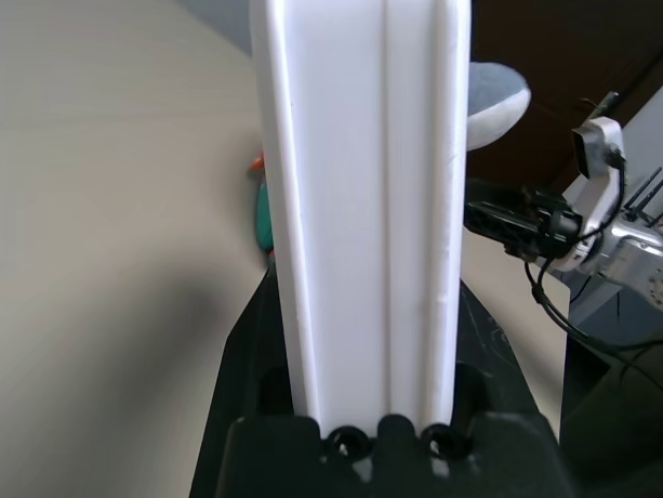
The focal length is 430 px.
what is distance between pixel x=366, y=323 and the pencil case at pixel x=358, y=201
Give it in m. 0.019 metres
Please compute the straight-line distance between pixel x=295, y=490 and pixel x=486, y=419. Give it in m. 0.029 metres
How far away does pixel x=366, y=323 sit from the point where this was shot, in m? 0.066 metres
In the actual world, pixel x=423, y=211 is how far from pixel x=335, y=301, in m? 0.019 metres
If you stretched a string from pixel x=299, y=165 straight to pixel x=341, y=398, how long would it be, in m? 0.038 metres
Please tell me the depth of pixel x=486, y=419 as seen from the camera. Give it in m. 0.062 metres
how far away is the pencil case at pixel x=358, y=201 from the camera in this shot
Give it in m. 0.060 metres
Checking: how far is pixel x=423, y=211 from my camera right now, in m? 0.061 metres
